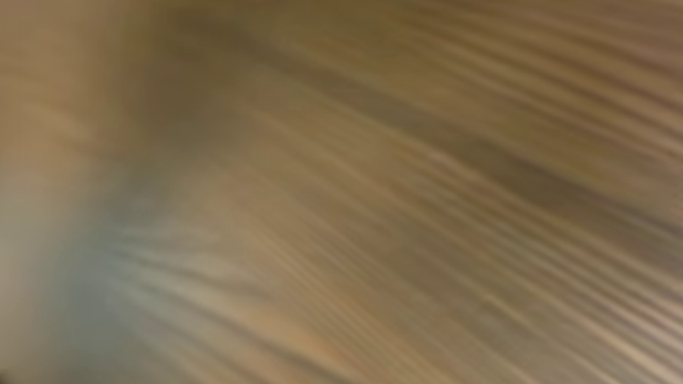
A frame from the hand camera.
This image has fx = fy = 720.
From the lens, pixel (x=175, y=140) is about 35.4 cm away.
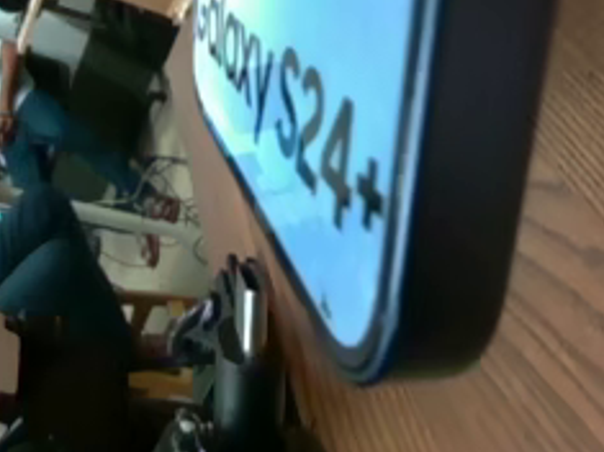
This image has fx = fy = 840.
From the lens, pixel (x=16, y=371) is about 38.3 cm away.
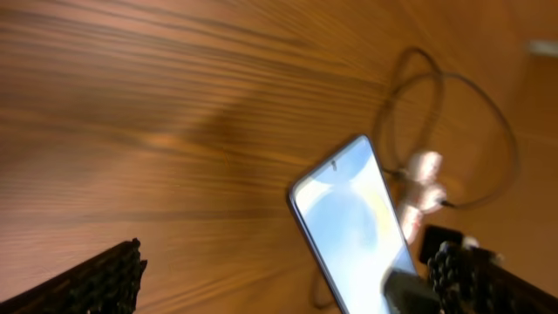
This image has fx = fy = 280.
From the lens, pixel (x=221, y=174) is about 28.6 cm away.
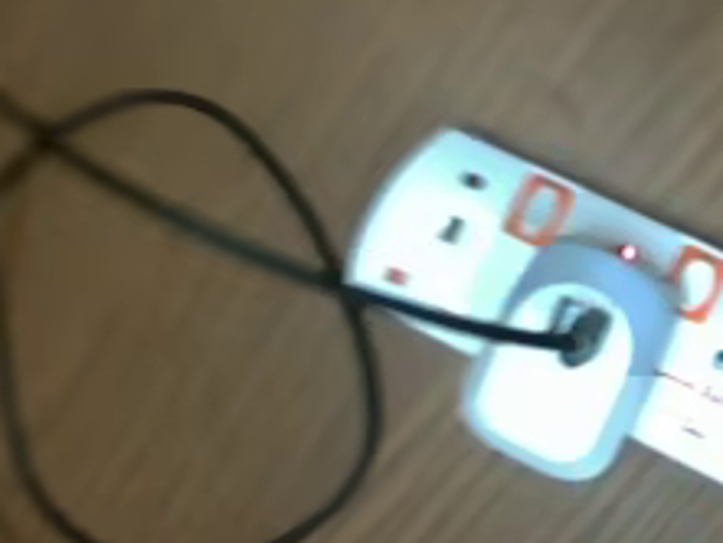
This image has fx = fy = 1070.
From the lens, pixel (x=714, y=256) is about 31.9 cm away.
